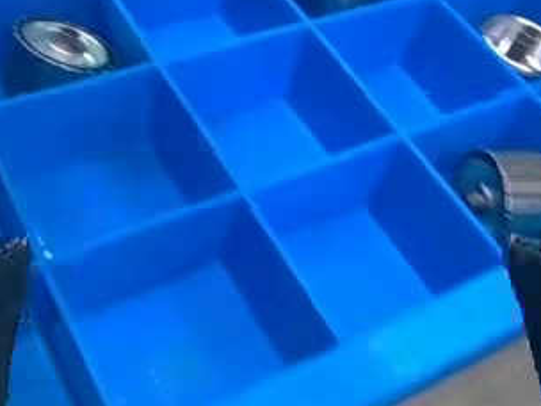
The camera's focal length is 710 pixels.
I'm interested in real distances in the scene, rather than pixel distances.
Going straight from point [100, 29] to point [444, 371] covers 6.3 inches.
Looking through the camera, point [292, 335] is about 7.7 inches away.
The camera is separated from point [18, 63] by 8.7 inches.
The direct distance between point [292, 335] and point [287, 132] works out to 3.4 inches.
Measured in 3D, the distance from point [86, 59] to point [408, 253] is 4.8 inches.
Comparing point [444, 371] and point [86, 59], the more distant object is point [86, 59].
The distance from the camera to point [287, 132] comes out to 10.1 inches.
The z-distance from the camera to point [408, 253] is 9.2 inches.
